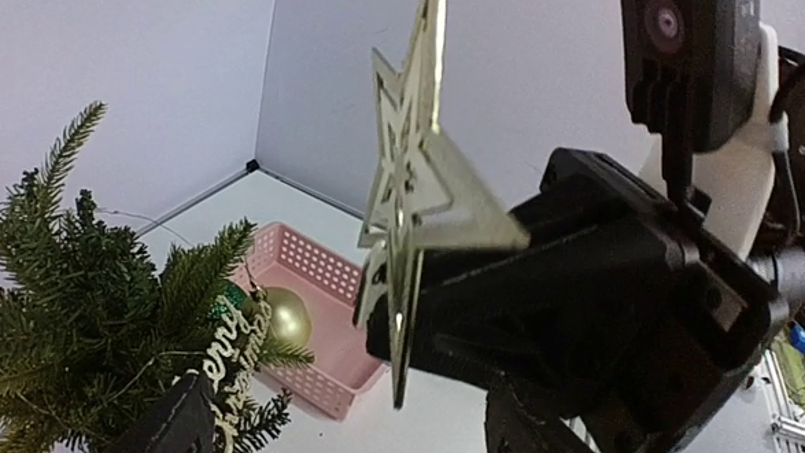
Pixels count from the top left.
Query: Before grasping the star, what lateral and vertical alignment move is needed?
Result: Right by 1.6 cm; up by 4.1 cm
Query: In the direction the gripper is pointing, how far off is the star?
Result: 1.8 cm
